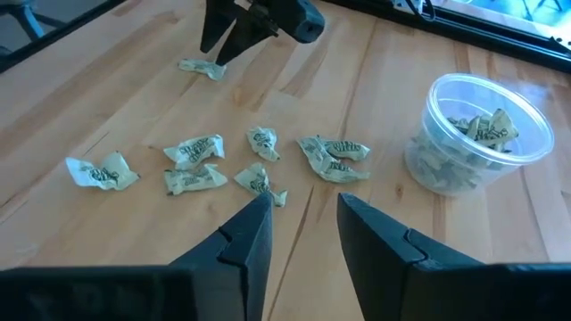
TCP approach offset of the translucent cup at (455,165) ... 0.14m
the translucent cup at (455,165) lateral side relative to the gripper ... Right
